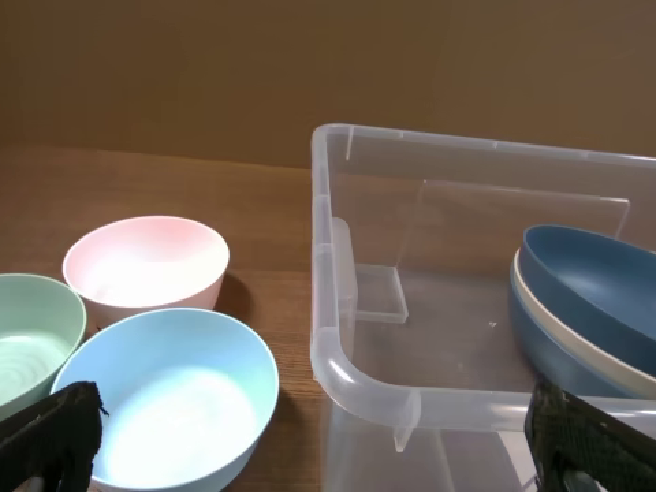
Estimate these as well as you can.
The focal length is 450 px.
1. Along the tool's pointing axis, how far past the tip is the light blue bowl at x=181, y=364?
Still 161 millimetres.
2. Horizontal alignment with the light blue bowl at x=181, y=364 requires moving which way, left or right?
For the light blue bowl at x=181, y=364, it's left.
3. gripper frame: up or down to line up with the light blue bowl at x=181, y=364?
It's down in the gripper's frame.
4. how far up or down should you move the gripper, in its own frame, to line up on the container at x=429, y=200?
Go 62 millimetres down.
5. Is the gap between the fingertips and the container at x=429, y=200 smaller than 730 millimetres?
yes
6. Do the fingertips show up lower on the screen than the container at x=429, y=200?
Yes.
